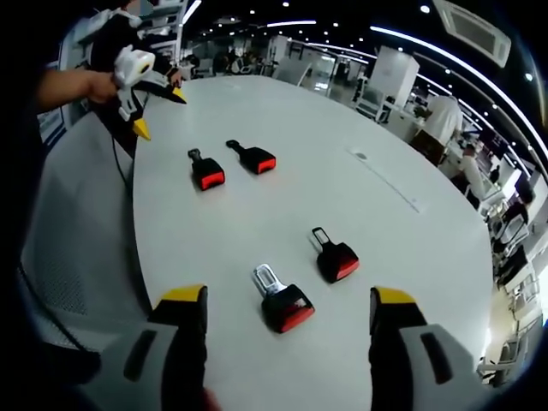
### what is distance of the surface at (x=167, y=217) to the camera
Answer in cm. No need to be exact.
~26 centimetres

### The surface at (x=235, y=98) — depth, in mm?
~737 millimetres

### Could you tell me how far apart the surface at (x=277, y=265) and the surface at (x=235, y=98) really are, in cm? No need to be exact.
~82 centimetres

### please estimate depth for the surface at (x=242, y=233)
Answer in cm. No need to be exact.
~26 centimetres

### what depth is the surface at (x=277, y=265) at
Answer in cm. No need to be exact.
~24 centimetres

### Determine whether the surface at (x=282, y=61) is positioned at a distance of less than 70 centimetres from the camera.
no

